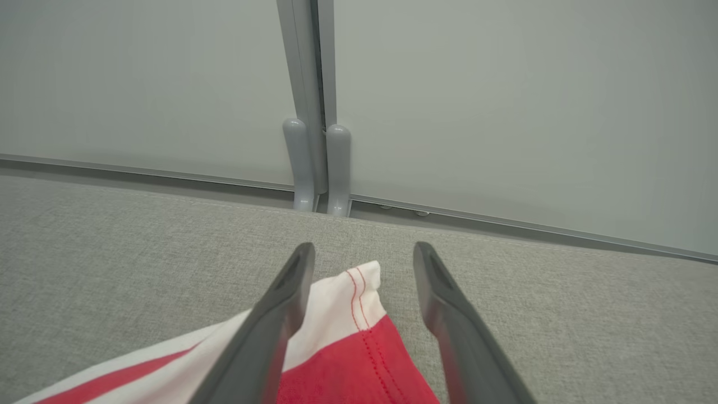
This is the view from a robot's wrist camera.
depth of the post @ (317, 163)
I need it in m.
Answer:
0.498 m.
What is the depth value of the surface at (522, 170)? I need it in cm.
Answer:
44.9 cm.
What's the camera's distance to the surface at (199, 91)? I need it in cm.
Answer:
41.9 cm.
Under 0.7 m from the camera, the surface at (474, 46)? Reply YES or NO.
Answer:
YES.
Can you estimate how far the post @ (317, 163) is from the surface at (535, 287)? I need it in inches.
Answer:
15.9 in.
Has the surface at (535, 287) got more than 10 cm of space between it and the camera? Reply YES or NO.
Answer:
YES.
